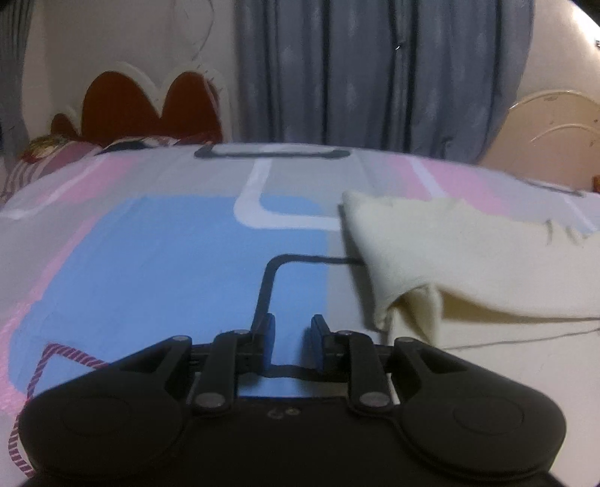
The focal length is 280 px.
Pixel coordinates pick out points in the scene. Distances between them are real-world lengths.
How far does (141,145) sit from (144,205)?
75.2 centimetres

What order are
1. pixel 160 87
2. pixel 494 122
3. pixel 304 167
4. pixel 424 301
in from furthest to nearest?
pixel 160 87, pixel 494 122, pixel 304 167, pixel 424 301

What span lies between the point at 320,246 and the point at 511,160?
148.6cm

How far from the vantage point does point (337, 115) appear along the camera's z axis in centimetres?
111.0

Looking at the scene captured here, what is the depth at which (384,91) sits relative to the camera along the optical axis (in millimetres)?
1047

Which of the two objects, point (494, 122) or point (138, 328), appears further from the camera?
point (494, 122)

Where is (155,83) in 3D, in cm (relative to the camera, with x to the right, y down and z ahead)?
(-71.0, -87.9, 111.5)

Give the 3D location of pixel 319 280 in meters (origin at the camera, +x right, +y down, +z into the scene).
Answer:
(0.019, 0.019, 0.205)

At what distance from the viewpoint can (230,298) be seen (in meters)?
0.192

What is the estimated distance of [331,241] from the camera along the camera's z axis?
0.789 feet

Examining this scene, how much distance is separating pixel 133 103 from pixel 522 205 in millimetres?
1647

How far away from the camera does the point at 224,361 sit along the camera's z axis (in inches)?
3.22

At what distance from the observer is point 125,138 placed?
3.479 ft

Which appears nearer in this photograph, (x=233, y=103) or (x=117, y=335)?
(x=117, y=335)

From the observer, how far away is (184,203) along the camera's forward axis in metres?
0.296

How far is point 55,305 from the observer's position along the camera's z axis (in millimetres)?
172

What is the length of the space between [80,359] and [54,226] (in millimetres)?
228

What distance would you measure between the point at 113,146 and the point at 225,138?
1.842 ft

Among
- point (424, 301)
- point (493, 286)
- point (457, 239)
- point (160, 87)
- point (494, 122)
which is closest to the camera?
point (424, 301)

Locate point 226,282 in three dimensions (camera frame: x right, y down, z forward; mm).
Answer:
(-49, 21, 204)

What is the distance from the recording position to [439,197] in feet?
1.010

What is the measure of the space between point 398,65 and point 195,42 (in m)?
0.964

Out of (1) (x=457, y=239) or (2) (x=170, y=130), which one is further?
(2) (x=170, y=130)
